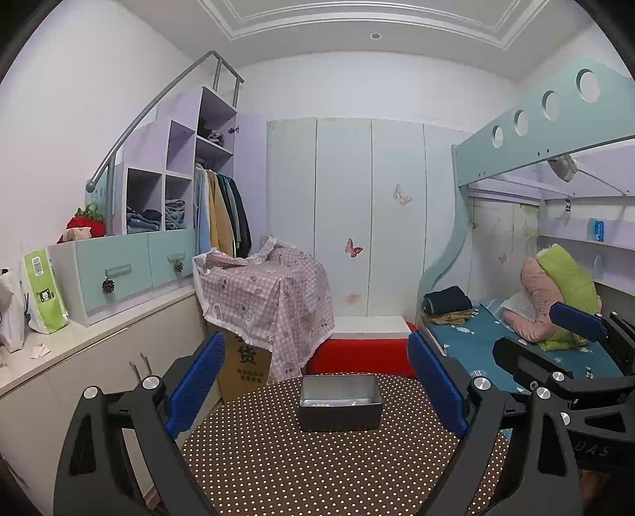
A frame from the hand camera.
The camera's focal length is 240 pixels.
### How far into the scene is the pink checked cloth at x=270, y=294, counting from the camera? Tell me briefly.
Estimated at 1.04 m.

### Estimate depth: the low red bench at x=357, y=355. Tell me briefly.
About 1.49 m from the camera.

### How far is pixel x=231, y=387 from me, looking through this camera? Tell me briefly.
Pixel x=231, y=387 sits about 1.22 m away.

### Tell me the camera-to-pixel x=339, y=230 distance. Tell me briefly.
Its depth is about 1.75 m.

